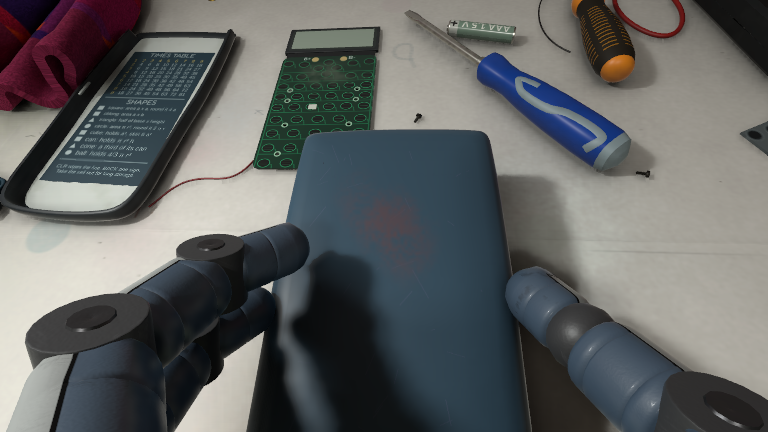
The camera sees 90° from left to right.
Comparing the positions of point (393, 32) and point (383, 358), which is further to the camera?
point (393, 32)

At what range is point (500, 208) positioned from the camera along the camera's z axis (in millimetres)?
144

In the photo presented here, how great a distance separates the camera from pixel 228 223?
0.634 feet

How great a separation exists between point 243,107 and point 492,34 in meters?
0.165

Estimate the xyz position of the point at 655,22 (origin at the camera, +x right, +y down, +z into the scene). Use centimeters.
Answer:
(18.0, -12.8, 25.6)

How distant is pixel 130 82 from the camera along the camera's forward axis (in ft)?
0.847

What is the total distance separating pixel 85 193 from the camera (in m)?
0.208

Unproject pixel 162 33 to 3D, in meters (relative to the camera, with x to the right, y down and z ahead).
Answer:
(-0.164, -0.135, 0.285)

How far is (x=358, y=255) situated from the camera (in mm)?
133

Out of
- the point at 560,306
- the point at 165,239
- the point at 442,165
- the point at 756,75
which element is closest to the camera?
the point at 560,306

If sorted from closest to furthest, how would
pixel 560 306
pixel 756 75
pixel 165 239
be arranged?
1. pixel 560 306
2. pixel 165 239
3. pixel 756 75

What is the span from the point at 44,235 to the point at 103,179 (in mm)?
39

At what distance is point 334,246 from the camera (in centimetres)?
13.6

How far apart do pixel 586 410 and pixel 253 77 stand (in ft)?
0.836

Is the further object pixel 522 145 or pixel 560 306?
pixel 522 145

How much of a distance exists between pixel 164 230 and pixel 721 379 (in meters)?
0.214

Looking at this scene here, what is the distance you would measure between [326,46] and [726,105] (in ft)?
0.787

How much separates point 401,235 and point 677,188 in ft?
0.477

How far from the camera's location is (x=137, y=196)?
196mm

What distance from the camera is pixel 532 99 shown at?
0.202m

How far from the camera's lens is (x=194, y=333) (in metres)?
0.082

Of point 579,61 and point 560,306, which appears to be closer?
point 560,306

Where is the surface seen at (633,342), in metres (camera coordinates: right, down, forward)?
(0.056, 0.028, 0.086)
